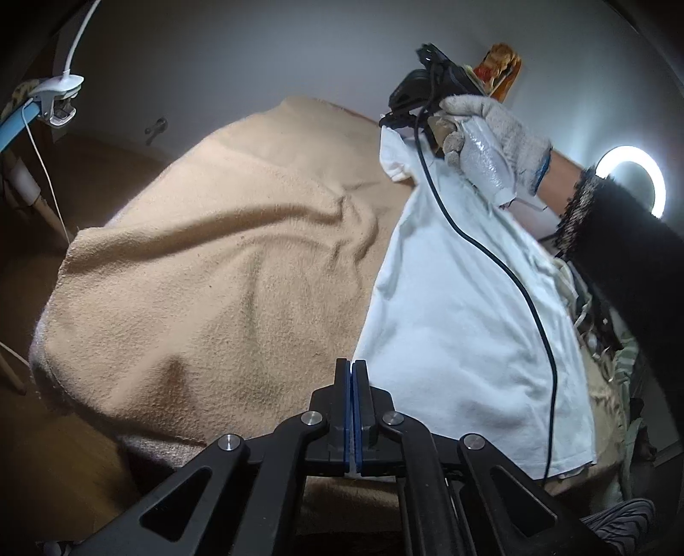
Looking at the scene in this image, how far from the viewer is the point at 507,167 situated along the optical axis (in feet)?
0.661

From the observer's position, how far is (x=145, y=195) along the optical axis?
0.147m

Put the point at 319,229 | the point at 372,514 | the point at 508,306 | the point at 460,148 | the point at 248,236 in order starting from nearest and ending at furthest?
the point at 372,514 < the point at 248,236 < the point at 319,229 < the point at 460,148 < the point at 508,306

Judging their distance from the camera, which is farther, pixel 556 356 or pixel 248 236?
pixel 556 356

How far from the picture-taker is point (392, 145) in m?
0.350

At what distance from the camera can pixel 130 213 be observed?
5.22 inches

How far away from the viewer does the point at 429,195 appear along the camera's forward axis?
1.025 ft

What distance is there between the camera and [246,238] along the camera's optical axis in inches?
6.46

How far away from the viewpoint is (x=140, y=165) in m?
0.606

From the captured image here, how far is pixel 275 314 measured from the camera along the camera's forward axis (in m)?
0.143

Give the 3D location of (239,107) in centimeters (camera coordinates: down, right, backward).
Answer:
(-49.0, -27.0, -51.6)

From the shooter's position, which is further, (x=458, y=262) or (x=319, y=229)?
(x=458, y=262)

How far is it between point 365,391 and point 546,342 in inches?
12.09

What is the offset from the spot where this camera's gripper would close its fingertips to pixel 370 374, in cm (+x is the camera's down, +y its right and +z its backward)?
(1.0, 1.6, -1.1)

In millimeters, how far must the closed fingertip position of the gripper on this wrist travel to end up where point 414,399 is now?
50

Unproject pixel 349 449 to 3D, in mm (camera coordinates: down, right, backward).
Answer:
(43, 2, -63)

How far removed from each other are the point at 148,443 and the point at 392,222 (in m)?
0.255

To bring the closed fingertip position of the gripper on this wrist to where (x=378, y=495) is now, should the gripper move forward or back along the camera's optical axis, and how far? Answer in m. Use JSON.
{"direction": "back", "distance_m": 0.026}

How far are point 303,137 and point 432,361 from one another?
0.291 meters

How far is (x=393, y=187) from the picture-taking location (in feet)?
0.969

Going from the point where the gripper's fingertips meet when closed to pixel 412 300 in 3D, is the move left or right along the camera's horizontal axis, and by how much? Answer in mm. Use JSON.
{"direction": "right", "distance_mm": 53}

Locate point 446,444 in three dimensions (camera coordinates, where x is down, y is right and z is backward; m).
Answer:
(0.042, 0.029, -0.060)

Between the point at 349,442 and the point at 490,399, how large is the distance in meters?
0.150

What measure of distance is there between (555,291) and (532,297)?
0.144m

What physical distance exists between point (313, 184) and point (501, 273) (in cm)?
25.1

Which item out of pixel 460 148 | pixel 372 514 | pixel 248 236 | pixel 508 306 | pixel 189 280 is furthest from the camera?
pixel 508 306

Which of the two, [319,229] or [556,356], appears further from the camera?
[556,356]
